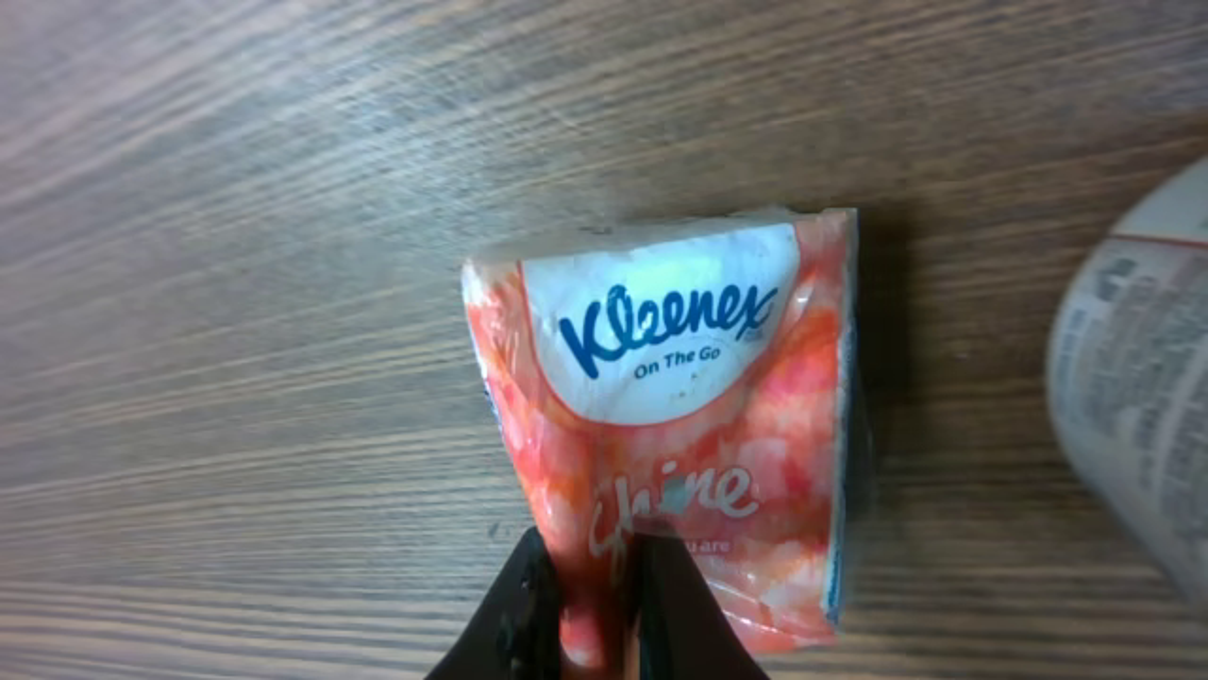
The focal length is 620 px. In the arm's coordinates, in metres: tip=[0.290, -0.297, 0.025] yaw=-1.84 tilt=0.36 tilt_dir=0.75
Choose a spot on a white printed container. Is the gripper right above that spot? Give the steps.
White printed container: pixel (1144, 378)
Going straight down, the gripper lands at: (649, 464)
Error right in the image ≈ 0.062 m
Error up in the image ≈ 0.037 m
Image right, in the arm's axes = (cos(yaw), sin(yaw)) = (cos(-1.84), sin(-1.84)) = (-0.266, -0.964)
Image up, in the arm's axes = (-sin(yaw), cos(yaw)) = (0.964, -0.266)
Move = error right × image right + error up × image up = 0.062 × (-0.266, -0.964) + 0.037 × (0.964, -0.266) = (0.019, -0.070) m
Target = tip + move = (0.290, -0.297) + (0.019, -0.070) = (0.309, -0.367) m
Distance to move = √(0.019² + (-0.070)²) = 0.073 m
Lined up (within 0.02 m)? 0.073 ≥ 0.02, so no
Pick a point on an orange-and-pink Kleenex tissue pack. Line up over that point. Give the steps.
Orange-and-pink Kleenex tissue pack: pixel (671, 425)
Going straight down, the gripper lands at: (649, 464)
Error right in the image ≈ 0.010 m
Error up in the image ≈ 0.024 m
Image right, in the arm's axes = (cos(yaw), sin(yaw)) = (cos(-1.84), sin(-1.84)) = (-0.266, -0.964)
Image up, in the arm's axes = (-sin(yaw), cos(yaw)) = (0.964, -0.266)
Move = error right × image right + error up × image up = 0.010 × (-0.266, -0.964) + 0.024 × (0.964, -0.266) = (0.020, -0.016) m
Target = tip + move = (0.290, -0.297) + (0.020, -0.016) = (0.310, -0.313) m
Distance to move = √(0.020² + (-0.016)²) = 0.026 m
Lined up before moving (within 0.02 m)? 0.026 ≥ 0.02, so no
